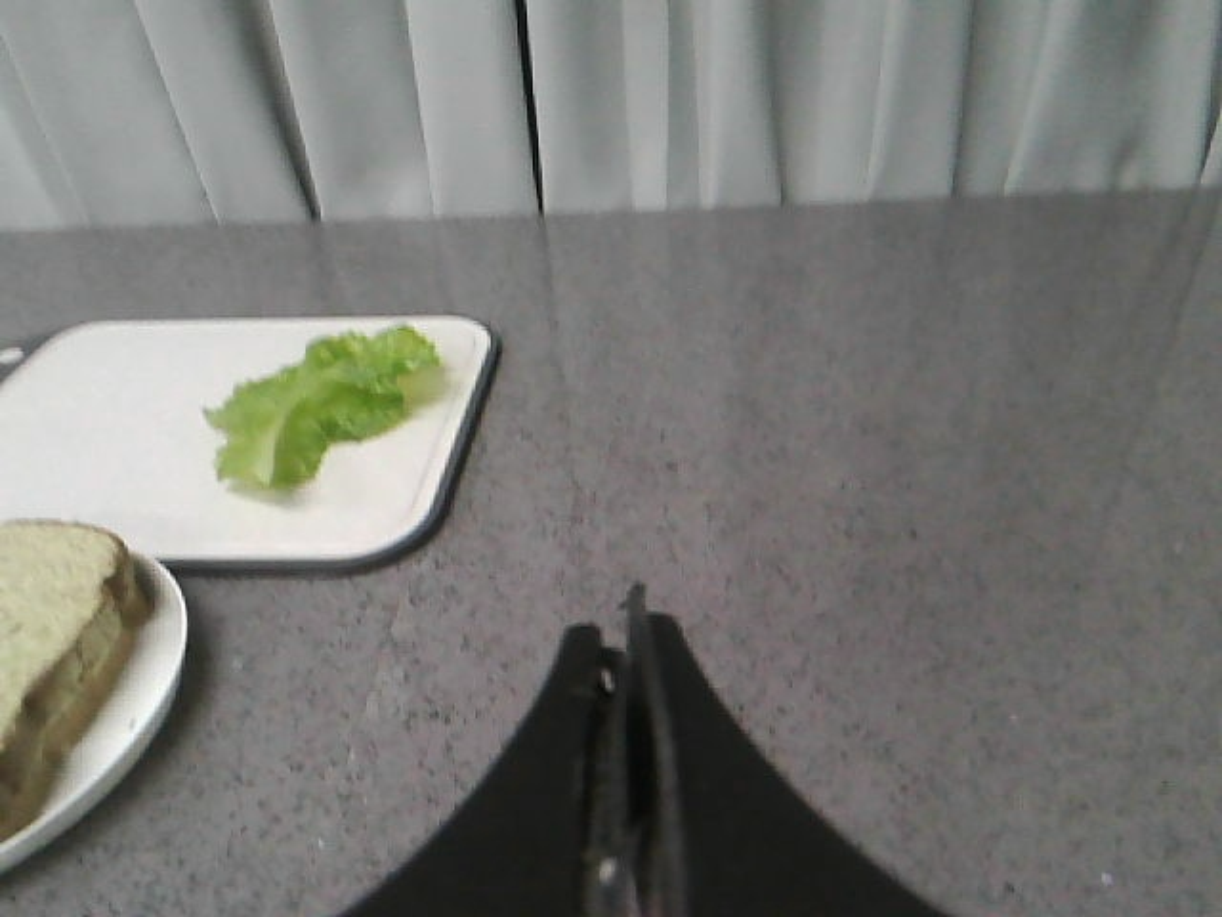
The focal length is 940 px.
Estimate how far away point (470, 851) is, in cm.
6.9
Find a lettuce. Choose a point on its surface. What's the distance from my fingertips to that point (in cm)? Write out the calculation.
Where the fingertips would meet: pixel (629, 694), depth ≈ 11.7 cm
Lettuce: pixel (316, 402), depth ≈ 52.6 cm
Ahead = object depth - fingertip depth = 52.6 - 11.7 = 40.9 cm
Right of the fingertips ≈ -16.4 cm
Down from the fingertips ≈ -5.1 cm
Straight-line distance = sqrt(ahead^2 + right^2 + down^2) = sqrt(40.9^2 + (-16.4)^2 + (-5.1)^2) = 44.4 cm
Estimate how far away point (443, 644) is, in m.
0.406
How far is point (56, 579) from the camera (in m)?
0.396
